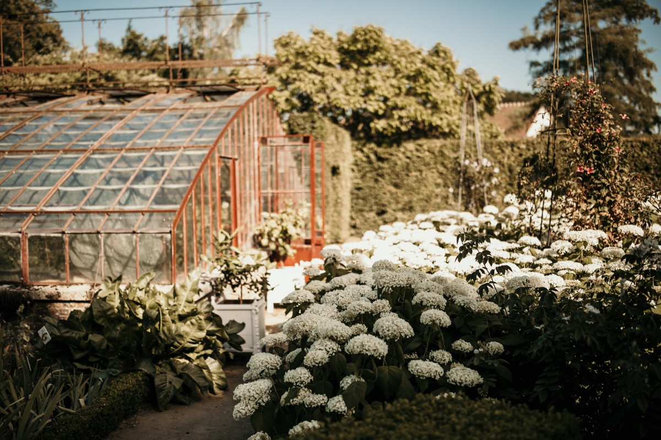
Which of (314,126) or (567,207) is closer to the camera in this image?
(567,207)

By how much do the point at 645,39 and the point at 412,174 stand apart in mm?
16202

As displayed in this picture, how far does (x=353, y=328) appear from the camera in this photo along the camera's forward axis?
10.4 ft

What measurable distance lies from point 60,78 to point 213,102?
11468 mm

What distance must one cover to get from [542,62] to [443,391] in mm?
25465

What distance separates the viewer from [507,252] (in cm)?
491

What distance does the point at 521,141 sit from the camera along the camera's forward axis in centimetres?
1407

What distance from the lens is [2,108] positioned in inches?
438

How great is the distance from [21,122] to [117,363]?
6.81 m

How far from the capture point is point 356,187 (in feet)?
52.9

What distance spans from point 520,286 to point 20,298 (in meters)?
6.15

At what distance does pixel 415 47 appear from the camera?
20.0m

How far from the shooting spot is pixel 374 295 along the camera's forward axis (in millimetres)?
3746

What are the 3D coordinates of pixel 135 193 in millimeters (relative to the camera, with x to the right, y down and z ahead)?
(-2769, -372, 7477)

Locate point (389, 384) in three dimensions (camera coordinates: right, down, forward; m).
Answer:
(0.33, 0.92, 2.94)

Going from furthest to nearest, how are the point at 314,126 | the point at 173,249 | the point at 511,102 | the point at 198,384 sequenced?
the point at 511,102, the point at 314,126, the point at 173,249, the point at 198,384

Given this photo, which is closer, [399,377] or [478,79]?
[399,377]

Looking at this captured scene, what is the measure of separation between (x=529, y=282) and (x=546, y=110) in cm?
384

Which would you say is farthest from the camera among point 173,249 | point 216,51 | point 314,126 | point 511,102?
point 511,102

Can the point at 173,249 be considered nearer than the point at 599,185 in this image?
No

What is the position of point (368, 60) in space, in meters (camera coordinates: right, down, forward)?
(1.42, -6.03, 19.81)

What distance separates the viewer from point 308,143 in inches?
463

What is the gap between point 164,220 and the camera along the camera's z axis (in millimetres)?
7090
